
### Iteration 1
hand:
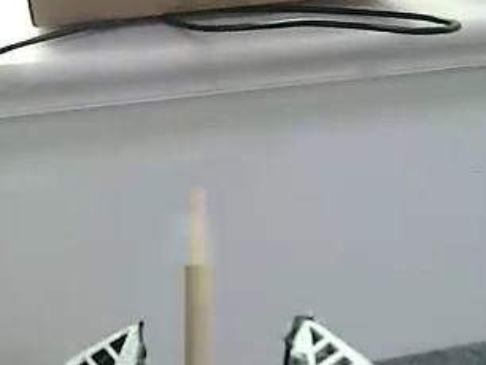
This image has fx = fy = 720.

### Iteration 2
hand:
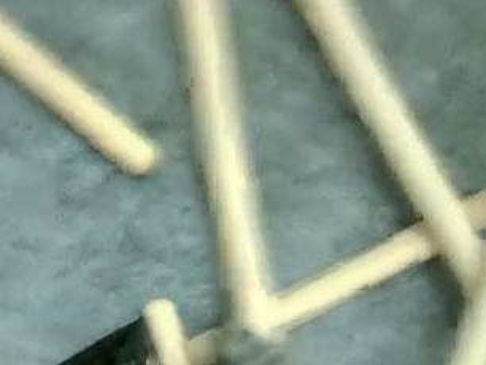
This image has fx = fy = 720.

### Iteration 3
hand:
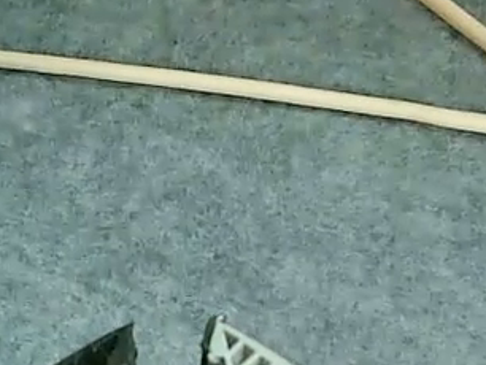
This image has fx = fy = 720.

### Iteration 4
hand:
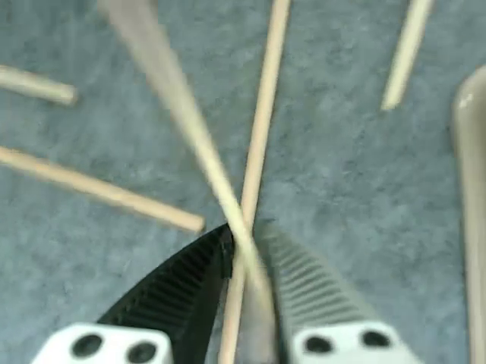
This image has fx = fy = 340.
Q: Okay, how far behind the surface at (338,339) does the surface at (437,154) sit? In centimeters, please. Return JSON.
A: {"estimate_cm": 6.4}
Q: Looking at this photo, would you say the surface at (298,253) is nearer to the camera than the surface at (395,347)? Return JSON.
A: {"estimate": false}
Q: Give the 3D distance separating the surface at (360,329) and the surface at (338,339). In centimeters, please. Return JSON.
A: {"estimate_cm": 0.6}
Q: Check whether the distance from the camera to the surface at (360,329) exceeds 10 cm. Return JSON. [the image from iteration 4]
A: {"estimate": false}
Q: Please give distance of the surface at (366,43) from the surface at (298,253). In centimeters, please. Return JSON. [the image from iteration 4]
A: {"estimate_cm": 9.0}
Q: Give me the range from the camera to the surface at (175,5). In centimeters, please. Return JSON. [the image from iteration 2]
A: {"estimate_cm": 10.3}
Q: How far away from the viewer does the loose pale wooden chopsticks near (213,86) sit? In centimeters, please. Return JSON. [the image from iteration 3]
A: {"estimate_cm": 23.8}
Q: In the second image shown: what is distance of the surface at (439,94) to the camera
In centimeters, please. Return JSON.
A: {"estimate_cm": 11.0}
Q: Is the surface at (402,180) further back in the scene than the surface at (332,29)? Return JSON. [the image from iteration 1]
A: {"estimate": true}
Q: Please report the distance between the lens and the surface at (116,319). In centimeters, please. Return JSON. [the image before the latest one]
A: {"estimate_cm": 23.0}
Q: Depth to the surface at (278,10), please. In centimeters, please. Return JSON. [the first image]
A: {"estimate_cm": 35.5}
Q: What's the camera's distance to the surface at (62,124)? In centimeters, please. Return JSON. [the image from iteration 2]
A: {"estimate_cm": 10.4}
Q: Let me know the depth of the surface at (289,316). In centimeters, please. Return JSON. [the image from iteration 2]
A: {"estimate_cm": 11.1}
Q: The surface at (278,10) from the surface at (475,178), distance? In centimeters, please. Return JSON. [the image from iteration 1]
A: {"estimate_cm": 18.0}
